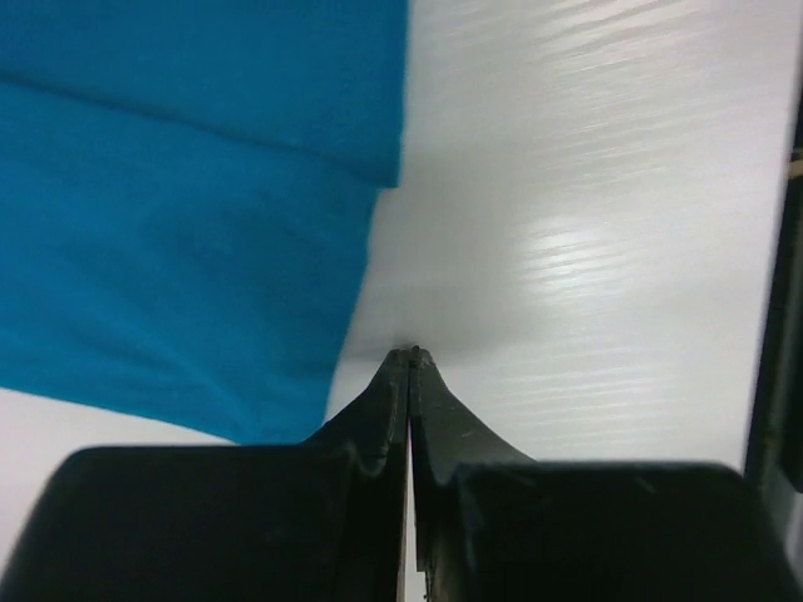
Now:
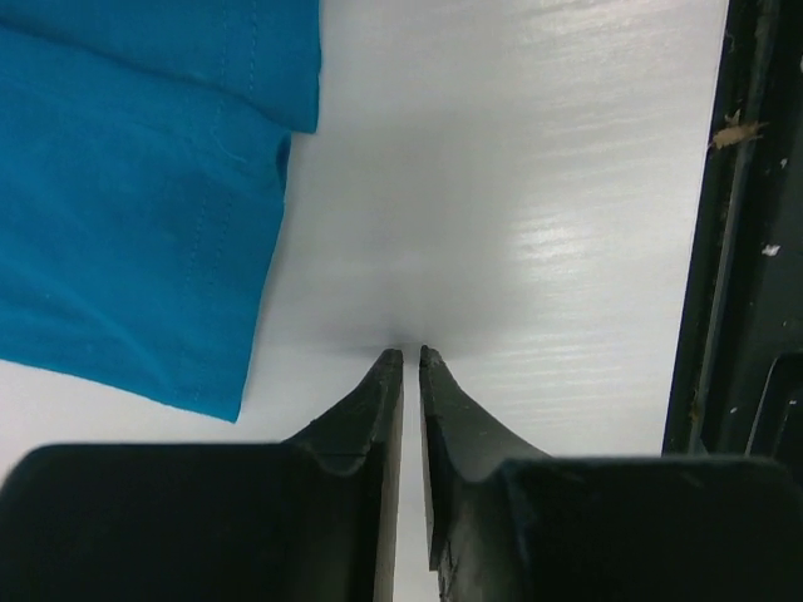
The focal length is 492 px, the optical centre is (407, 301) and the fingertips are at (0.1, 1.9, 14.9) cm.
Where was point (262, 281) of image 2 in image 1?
[345, 326]
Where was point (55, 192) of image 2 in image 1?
[153, 253]
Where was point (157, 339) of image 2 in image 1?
[241, 384]
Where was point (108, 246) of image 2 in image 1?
[199, 299]
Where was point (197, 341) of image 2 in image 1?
[279, 385]
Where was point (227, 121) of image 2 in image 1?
[320, 182]
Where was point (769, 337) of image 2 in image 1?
out of view
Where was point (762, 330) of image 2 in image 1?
out of view
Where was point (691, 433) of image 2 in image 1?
[767, 460]
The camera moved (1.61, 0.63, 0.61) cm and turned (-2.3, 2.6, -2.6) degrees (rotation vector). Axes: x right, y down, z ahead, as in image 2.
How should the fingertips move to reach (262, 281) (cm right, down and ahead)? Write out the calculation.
In image 1: (345, 326)
Lens distortion: small
With the camera's turn undone = (345, 326) rotated by (2.3, -2.6, 2.6) degrees = (322, 303)
Shift in x = 322 - 262 = 60 px
Pixels from centre = 322 - 407 = -85 px
Depth = (focal length · move right - pixels from centre · move ahead) / shift = (492 · 1.61 - (-85) · 0.61) / 60 = (792.12 - (-51.85)) / 60 = 843.97 / 60 = 14.1 cm
Right of the camera = (x - centre x) · depth / focal length = (262 - 407) · 14.1 / 492 = -4.2 cm
Down from the camera = (y - centre y) · depth / focal length = (281 - 301) · 14.1 / 492 = -0.6 cm
From the fingertips = (right, down, depth) - fingertips = (-4.2, -0.6, 14.1) - (0.1, 1.9, 14.9) = (-4.3, -2.5, -0.8) cm
Would closing now pinch that exact spot? no
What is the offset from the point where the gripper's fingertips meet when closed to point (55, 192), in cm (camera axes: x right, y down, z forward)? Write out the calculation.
In image 1: (153, 253)
Lens distortion: small
With the camera's turn undone = (153, 253) rotated by (2.3, -2.6, 2.6) degrees = (126, 219)
Shift in x = 126 - 55 = 71 px
Pixels from centre = 126 - 407 = -281 px
Depth = (focal length · move right - pixels from centre · move ahead) / shift = (492 · 1.61 - (-281) · 0.61) / 71 = (792.12 - (-171.41)) / 71 = 963.53 / 71 = 13.6 cm
Right of the camera ≈ -9.9 cm
Down from the camera ≈ -3.1 cm
From the fingertips = (right, down, depth) - fingertips = (-9.9, -3.1, 13.6) - (0.1, 1.9, 14.9) = (-10.0, -5.0, -1.3) cm
Would closing now pinch that exact spot? no
